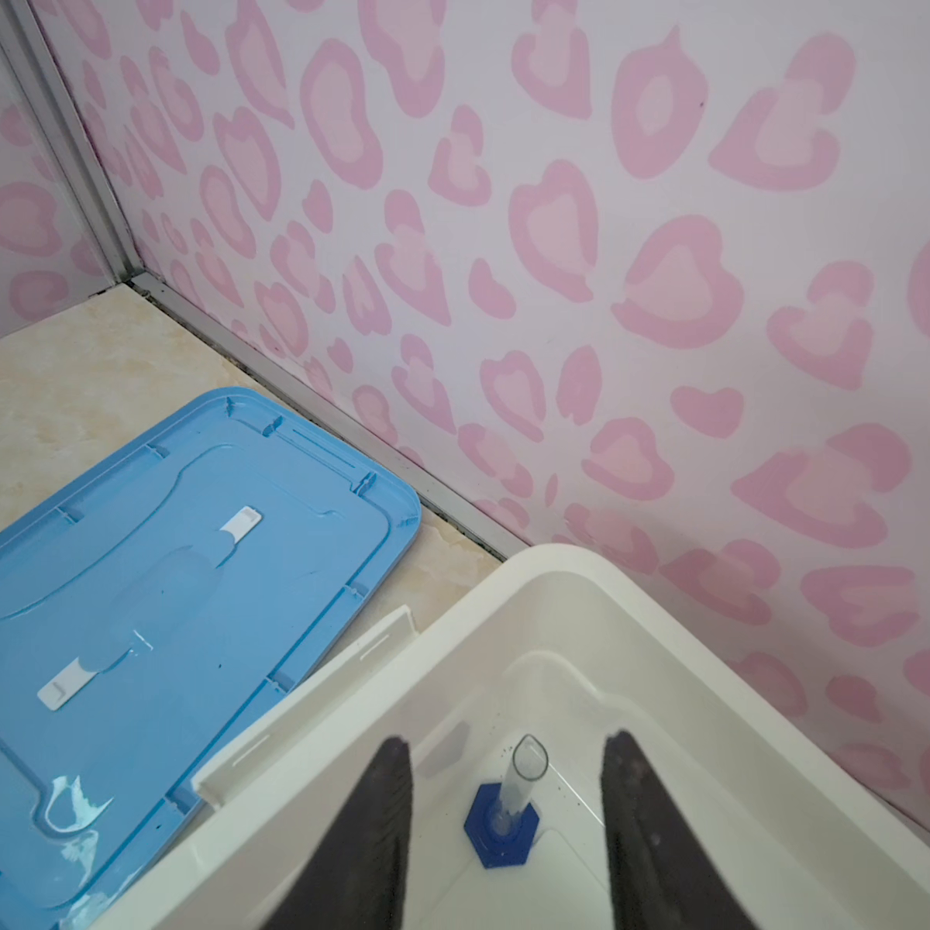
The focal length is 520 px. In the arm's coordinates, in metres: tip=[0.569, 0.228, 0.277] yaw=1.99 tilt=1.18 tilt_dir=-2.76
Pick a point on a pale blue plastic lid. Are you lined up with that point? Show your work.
Pale blue plastic lid: pixel (7, 808)
Where the gripper would land, going straight down: (457, 888)
Offset right in the picture ≈ -0.252 m
Offset up in the picture ≈ 0.034 m
Picture right, in the arm's axes = (cos(yaw), sin(yaw)) = (cos(1.99), sin(1.99)) = (-0.407, 0.913)
Picture up, in the arm's axes = (-sin(yaw), cos(yaw)) = (-0.913, -0.407)
Move = offset right × picture right + offset up × picture up = -0.252 × (-0.407, 0.913) + 0.034 × (-0.913, -0.407) = (0.072, -0.244) m
Target = tip + move = (0.569, 0.228) + (0.072, -0.244) = (0.641, -0.016) m
Distance to move = √(0.072² + (-0.244)²) = 0.254 m
Lined up (within 0.02 m)? 0.254 ≥ 0.02, so no
